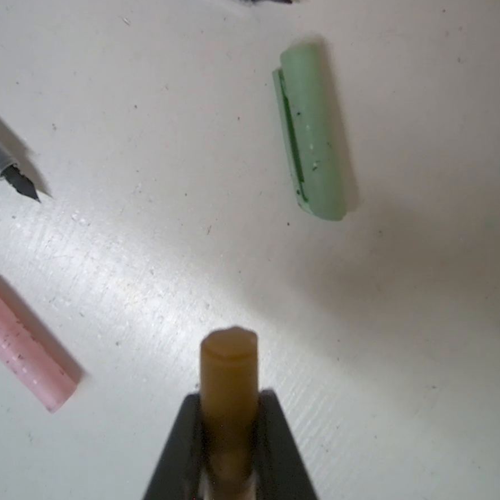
If this scene were split into depth-ordered layers for compositing, would the layer for the pink cap at column 18, row 344 sit above the layer for the tan-brown pen cap at column 229, row 368?
[a] no
[b] yes
[a]
If the pink cap at column 18, row 344 rolls and bumps the tan-brown pen cap at column 229, row 368, does the tan-brown pen cap at column 229, row 368 get pushed right or left as the camera sees it?
[a] left
[b] right
[b]
Which of the tan-brown pen cap at column 229, row 368 or the green cap at column 312, row 134 sits with a smaller gap to the image's upper border?
[a] the green cap
[b] the tan-brown pen cap
[a]
Rotate this image 180 degrees: would the green cap at column 312, row 134 then appear higher than the pink cap at column 18, row 344?
[a] no
[b] yes
[a]
If someone said the pink cap at column 18, row 344 is to the right of the tan-brown pen cap at column 229, row 368 in this photo, would they be right?
[a] yes
[b] no
[b]
